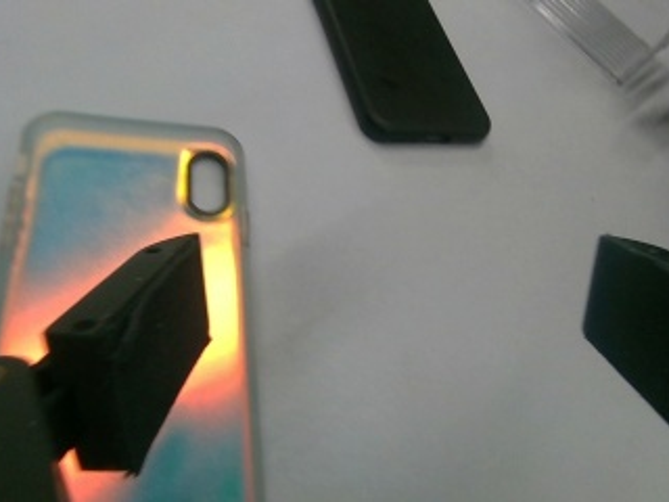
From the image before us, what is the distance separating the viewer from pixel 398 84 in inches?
9.12

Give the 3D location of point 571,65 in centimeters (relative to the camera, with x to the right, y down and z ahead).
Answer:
(17.2, -13.5, 32.2)

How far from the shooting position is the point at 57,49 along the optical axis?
0.19m

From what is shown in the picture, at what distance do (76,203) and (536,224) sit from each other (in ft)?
0.68

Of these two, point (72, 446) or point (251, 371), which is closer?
point (72, 446)

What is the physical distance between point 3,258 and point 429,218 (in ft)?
0.53

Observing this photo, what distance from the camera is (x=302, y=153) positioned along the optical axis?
0.20 meters

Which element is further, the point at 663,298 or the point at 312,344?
the point at 312,344

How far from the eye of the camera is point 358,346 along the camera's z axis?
0.17m

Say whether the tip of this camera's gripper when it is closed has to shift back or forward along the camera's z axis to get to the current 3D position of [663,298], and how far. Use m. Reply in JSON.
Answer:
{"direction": "back", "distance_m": 0.034}

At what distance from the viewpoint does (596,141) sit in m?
0.29

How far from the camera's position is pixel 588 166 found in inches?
10.67

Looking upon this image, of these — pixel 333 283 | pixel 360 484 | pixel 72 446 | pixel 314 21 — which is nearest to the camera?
pixel 72 446

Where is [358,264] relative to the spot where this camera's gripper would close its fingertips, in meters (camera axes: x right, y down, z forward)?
(-0.004, 0.004, 0.074)

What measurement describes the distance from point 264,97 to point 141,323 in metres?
0.16

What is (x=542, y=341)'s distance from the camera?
7.77 inches

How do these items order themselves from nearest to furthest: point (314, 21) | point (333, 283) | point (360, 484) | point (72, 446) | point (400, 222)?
point (72, 446), point (360, 484), point (333, 283), point (400, 222), point (314, 21)

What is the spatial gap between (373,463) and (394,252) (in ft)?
0.28

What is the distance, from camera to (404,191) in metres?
0.21

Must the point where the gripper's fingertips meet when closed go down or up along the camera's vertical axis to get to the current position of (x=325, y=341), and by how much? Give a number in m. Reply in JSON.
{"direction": "down", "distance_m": 0.031}

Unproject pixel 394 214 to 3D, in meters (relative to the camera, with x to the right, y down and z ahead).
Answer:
(0.027, -0.016, 0.204)

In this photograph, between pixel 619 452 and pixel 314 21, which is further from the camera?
pixel 314 21

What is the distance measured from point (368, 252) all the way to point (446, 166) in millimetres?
72

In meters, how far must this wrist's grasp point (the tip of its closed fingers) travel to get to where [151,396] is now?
0.06

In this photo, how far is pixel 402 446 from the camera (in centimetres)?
15.7

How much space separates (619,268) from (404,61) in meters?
0.19

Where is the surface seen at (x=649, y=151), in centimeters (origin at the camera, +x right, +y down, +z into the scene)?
(21.6, -6.8, 30.3)
